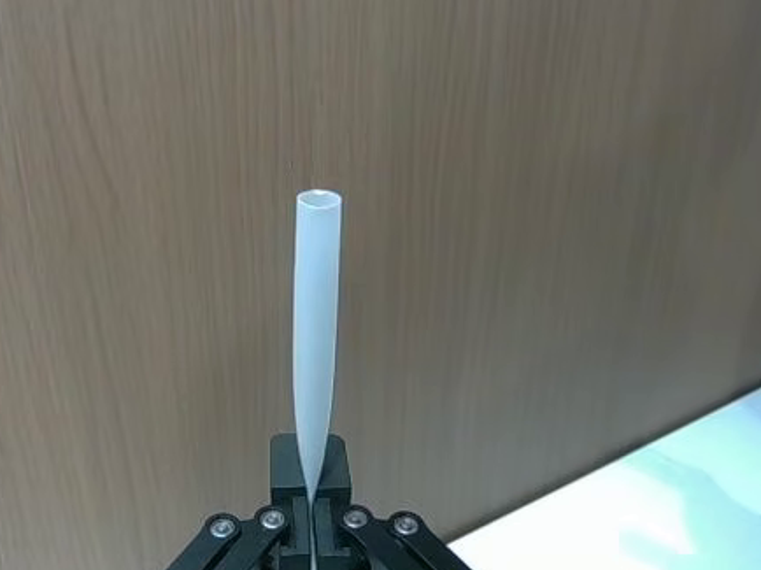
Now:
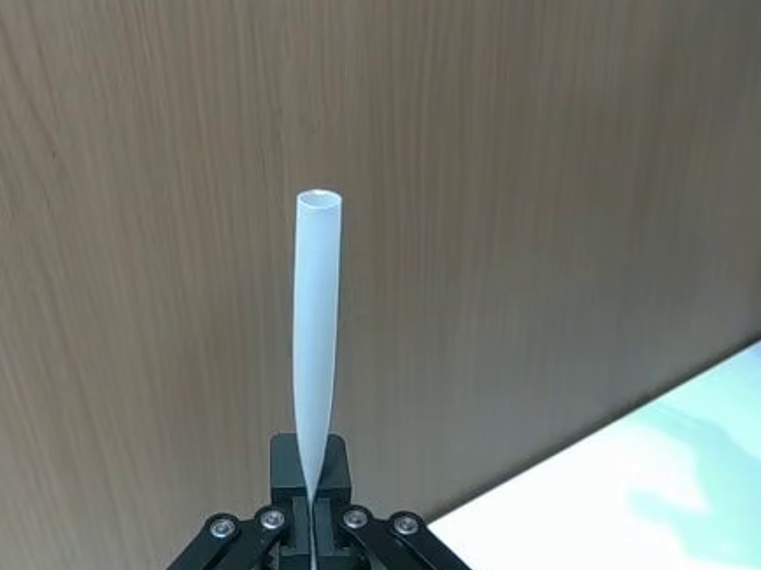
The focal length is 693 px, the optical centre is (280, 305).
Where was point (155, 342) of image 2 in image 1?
[185, 364]
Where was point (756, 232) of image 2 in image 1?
[747, 288]
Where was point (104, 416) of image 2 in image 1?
[134, 431]
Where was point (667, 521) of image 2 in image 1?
[655, 561]
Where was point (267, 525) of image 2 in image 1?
on the gripper
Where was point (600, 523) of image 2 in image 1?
[591, 560]
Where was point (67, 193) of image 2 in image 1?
[118, 225]
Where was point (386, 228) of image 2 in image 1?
[401, 269]
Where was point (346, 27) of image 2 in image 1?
[374, 86]
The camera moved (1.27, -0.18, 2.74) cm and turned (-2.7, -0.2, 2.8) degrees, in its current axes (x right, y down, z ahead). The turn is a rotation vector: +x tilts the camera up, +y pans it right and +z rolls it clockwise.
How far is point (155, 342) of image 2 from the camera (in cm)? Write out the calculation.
In image 1: (185, 364)
Lens distortion: small
Corrected for the turn = (185, 364) rotated by (2.7, 0.2, -2.8) degrees = (190, 336)
Parallax in x = 190 - 155 = 35 px
Pixels from centre = 190 - 280 = -90 px
Depth = (focal length × move right - pixels from centre × move ahead) / parallax = (693 × 1.27 - (-90) × 2.74) / 35 = (880.11 - (-246.6)) / 35 = 1126.71 / 35 = 32.2 cm
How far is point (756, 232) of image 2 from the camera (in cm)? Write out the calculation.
In image 1: (747, 288)
Lens distortion: small
Corrected for the turn = (747, 288) rotated by (2.7, 0.2, -2.8) degrees = (750, 232)
Parallax in x = 750 - 756 = -6 px, too small to triangulate
Estimated depth ≈ 58.3 cm
